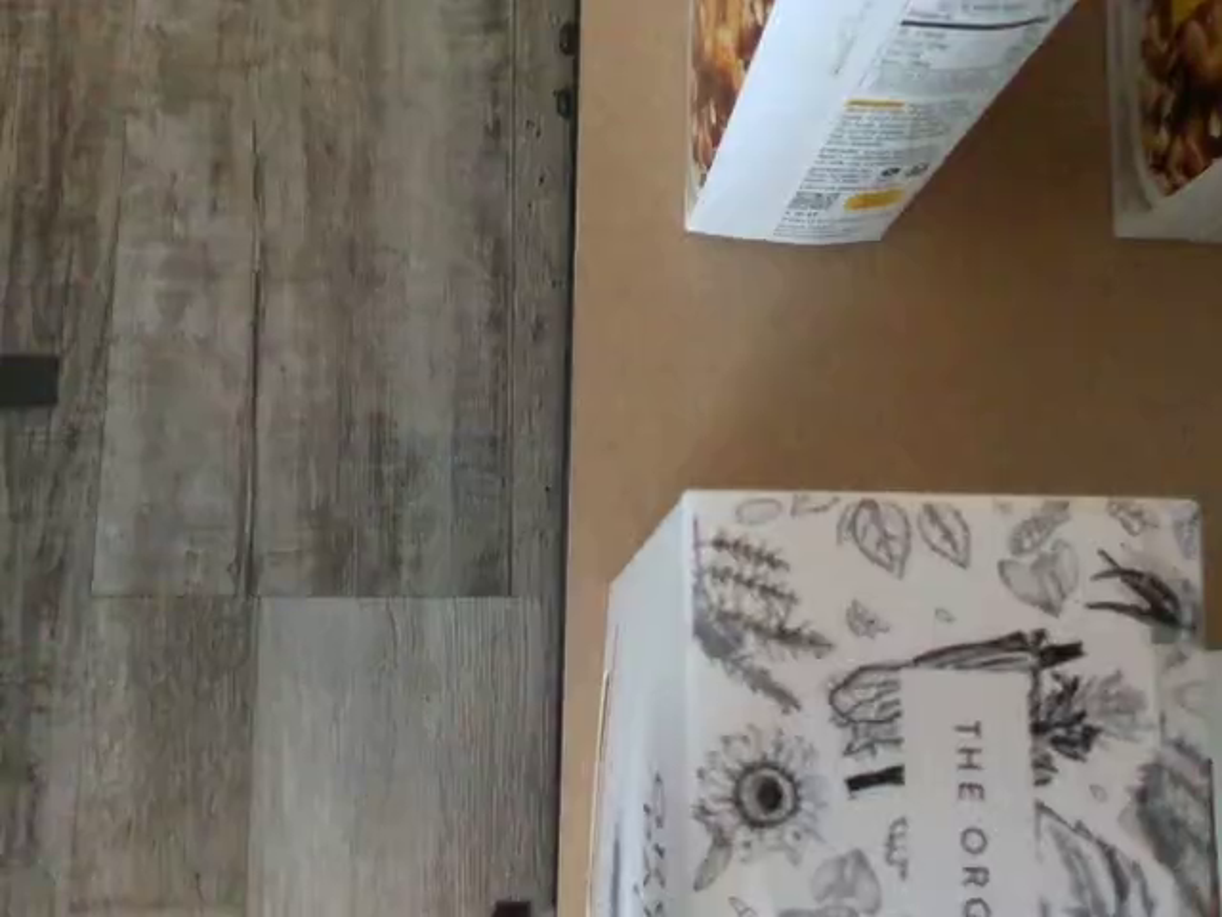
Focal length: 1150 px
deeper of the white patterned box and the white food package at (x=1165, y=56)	white food package
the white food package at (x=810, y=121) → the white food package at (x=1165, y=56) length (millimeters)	122
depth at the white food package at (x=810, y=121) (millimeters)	260
